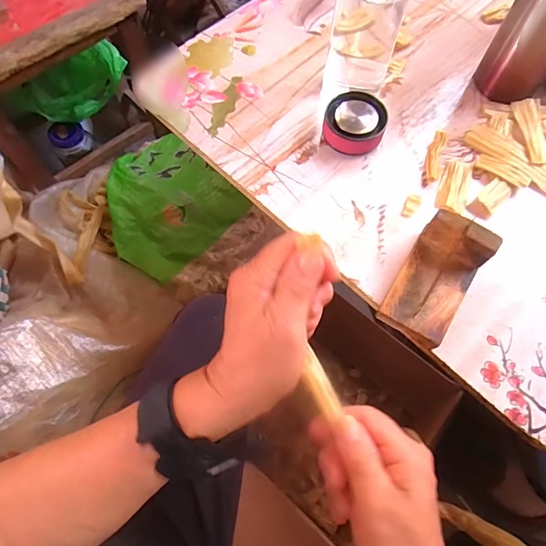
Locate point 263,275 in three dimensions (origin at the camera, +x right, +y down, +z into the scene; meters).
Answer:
(-0.006, 0.002, 0.248)

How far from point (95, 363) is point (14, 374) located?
9.8 centimetres

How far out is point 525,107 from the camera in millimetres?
481

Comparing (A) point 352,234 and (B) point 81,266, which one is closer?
(A) point 352,234

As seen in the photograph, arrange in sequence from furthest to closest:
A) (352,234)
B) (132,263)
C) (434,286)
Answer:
(132,263), (352,234), (434,286)

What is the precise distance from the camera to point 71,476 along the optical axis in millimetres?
246

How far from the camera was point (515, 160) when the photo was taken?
0.451 meters

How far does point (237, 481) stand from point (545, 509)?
0.520 metres

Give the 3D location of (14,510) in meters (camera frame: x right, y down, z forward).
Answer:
(-0.148, 0.136, 0.237)

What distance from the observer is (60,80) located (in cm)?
81.3

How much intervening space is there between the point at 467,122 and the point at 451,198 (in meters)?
0.112

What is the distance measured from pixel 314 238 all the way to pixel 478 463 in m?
0.666

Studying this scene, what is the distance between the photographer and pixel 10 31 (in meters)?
0.603

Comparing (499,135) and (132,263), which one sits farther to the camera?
(132,263)

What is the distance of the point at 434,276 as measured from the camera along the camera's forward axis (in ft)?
1.287

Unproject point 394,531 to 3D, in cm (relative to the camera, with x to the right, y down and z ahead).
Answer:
(6.9, 14.6, 23.4)

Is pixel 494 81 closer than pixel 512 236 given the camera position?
No

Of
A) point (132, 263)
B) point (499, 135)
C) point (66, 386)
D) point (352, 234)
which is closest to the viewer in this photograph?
point (352, 234)

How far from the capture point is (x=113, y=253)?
0.737 m

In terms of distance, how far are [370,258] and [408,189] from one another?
0.093m

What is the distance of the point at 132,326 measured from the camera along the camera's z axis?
0.728 m

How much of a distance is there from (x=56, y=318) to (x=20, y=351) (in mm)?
93

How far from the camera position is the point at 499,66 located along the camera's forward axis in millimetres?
473
